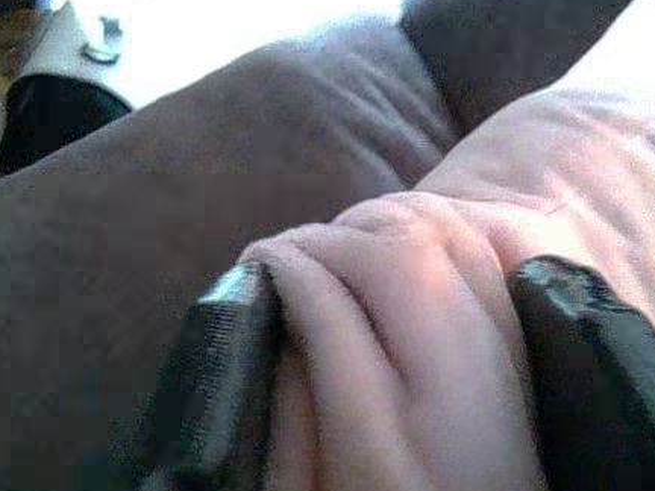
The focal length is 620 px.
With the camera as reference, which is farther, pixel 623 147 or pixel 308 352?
pixel 623 147

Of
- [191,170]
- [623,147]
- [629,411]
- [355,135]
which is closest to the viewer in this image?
[629,411]

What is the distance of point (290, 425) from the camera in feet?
0.25

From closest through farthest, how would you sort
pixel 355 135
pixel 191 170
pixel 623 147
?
pixel 623 147 < pixel 191 170 < pixel 355 135

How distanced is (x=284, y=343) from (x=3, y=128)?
3.025 feet

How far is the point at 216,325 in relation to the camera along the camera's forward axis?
0.07 meters

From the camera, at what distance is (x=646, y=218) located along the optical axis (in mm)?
147

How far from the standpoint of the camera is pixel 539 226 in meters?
0.12

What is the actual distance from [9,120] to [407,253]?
90.9cm

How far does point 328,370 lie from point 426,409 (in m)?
0.01

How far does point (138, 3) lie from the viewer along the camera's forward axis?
949mm

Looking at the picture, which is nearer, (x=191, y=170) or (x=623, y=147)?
(x=623, y=147)

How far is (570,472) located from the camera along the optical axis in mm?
69

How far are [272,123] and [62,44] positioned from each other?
0.60 metres

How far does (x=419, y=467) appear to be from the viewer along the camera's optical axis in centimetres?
7.2

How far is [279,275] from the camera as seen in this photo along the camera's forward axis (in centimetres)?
9.0

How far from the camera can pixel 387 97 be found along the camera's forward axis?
1.559 ft

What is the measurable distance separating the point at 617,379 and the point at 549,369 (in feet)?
0.05

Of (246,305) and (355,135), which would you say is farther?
(355,135)

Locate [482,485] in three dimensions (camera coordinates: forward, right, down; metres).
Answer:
(0.071, 0.018, 0.028)

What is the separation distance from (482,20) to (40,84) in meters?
0.62

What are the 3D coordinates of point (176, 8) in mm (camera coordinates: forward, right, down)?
(982, -238, -375)

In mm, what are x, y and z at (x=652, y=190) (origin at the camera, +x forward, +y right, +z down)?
(160, 87, -15)
